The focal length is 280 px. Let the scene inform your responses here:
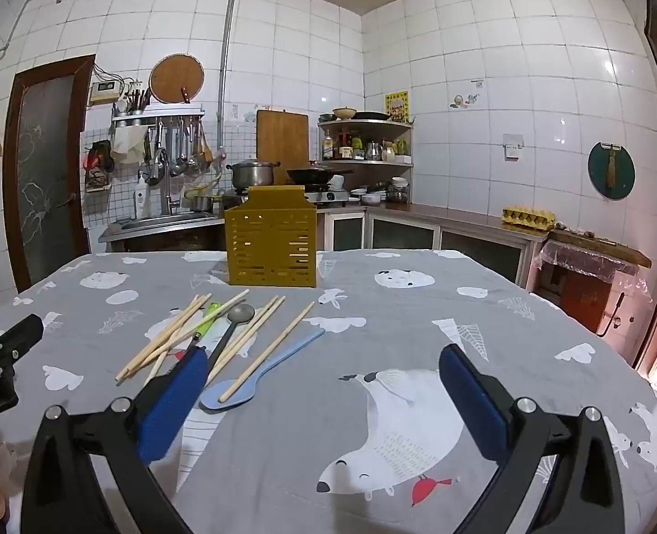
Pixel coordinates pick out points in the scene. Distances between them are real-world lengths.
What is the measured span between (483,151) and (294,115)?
1.38 meters

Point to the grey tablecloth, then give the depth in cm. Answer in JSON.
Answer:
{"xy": [367, 284], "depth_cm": 47.0}

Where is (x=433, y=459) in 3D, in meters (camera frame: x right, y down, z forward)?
(0.075, 0.136, 0.153)

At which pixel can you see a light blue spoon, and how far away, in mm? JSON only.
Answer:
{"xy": [241, 397], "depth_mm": 213}

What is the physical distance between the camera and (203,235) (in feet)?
4.15

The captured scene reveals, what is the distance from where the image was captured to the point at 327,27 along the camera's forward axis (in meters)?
1.80

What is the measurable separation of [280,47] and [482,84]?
1509 millimetres

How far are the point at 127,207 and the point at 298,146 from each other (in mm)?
1282

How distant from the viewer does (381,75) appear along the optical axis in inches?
79.57

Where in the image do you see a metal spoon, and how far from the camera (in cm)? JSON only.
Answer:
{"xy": [235, 323], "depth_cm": 32.8}

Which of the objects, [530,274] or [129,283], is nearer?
[129,283]

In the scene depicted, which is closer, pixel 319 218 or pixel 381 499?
pixel 381 499

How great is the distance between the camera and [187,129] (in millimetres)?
1412

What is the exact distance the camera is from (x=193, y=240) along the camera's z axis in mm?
1229

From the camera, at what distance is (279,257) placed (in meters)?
0.45

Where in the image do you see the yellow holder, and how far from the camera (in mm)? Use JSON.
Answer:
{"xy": [272, 250], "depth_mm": 448}

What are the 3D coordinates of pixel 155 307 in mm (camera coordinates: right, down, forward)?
(-260, 62, 360)

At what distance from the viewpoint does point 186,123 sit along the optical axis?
1.39m

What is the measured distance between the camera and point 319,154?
2.10 metres

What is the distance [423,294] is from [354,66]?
2504mm

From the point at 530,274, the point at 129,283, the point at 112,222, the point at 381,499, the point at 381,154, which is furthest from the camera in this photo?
the point at 381,154
